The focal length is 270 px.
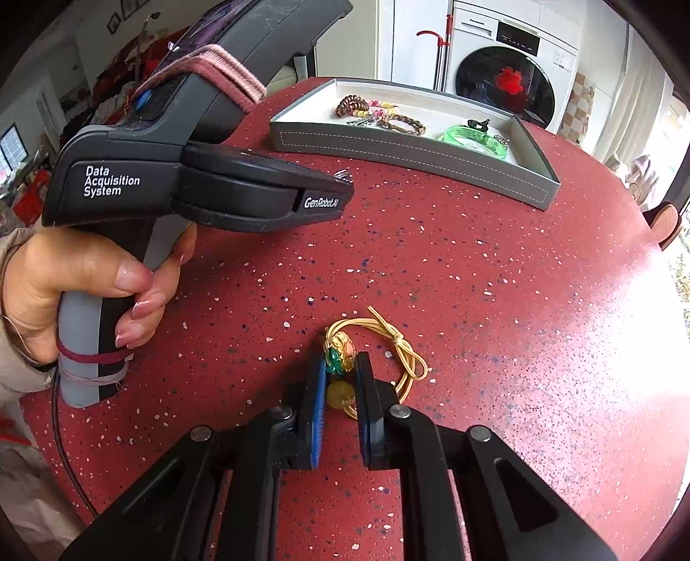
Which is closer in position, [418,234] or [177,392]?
[177,392]

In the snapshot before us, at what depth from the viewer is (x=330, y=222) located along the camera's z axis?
18.4cm

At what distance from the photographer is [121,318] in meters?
0.087

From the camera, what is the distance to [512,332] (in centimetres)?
13.5

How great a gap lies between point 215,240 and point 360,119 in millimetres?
223

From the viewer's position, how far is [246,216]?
68 mm

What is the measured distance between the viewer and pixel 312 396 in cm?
8.4

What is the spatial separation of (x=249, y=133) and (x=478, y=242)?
0.996 feet

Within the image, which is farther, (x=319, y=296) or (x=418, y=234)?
(x=418, y=234)

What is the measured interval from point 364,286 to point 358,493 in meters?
0.112

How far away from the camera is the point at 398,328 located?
0.461 feet

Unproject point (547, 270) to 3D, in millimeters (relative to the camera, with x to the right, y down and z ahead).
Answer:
(162, -18, 157)

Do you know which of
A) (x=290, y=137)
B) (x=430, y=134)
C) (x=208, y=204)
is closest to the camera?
(x=208, y=204)

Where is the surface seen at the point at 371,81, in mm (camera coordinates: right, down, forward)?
(50, -324, 306)

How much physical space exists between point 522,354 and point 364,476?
0.364 ft

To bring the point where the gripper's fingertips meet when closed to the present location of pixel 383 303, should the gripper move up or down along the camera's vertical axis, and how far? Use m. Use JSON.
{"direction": "up", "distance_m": 0.032}

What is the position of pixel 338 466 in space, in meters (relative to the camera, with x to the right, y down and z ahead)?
(0.000, 0.079, 0.105)

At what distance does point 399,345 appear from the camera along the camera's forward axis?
13.2 centimetres

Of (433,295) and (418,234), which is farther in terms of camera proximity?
(418,234)

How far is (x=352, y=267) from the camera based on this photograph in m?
0.162

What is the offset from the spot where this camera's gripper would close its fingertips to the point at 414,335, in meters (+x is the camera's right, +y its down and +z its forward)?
(0.040, -0.014, 0.009)

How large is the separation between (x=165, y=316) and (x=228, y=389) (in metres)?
0.070

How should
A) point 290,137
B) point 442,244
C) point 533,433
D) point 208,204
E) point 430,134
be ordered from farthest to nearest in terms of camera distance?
point 430,134, point 290,137, point 442,244, point 533,433, point 208,204

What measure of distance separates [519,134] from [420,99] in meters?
0.155

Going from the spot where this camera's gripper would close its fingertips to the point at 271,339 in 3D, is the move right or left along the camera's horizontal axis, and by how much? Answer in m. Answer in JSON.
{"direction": "left", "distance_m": 0.037}

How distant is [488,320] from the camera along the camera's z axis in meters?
0.140

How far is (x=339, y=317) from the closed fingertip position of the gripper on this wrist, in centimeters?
2.9
